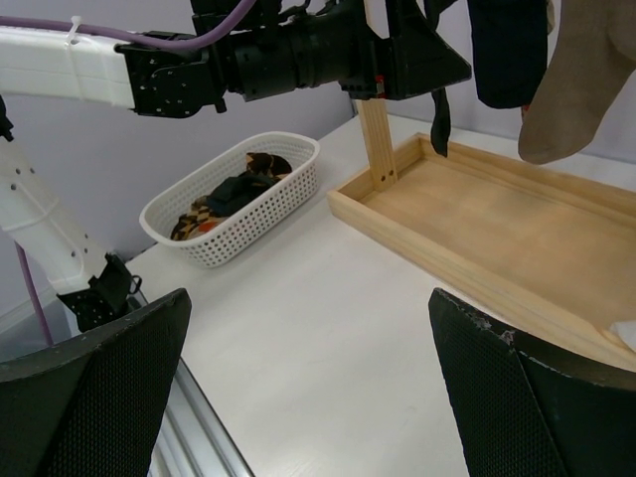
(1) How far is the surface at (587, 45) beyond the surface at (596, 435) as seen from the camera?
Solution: 30.7 cm
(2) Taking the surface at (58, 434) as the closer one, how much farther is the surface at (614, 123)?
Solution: 55.5 cm
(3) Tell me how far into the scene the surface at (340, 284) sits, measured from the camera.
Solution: 58.6 cm
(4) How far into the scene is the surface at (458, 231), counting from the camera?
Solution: 59.7 cm
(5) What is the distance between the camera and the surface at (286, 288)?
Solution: 61.2 cm
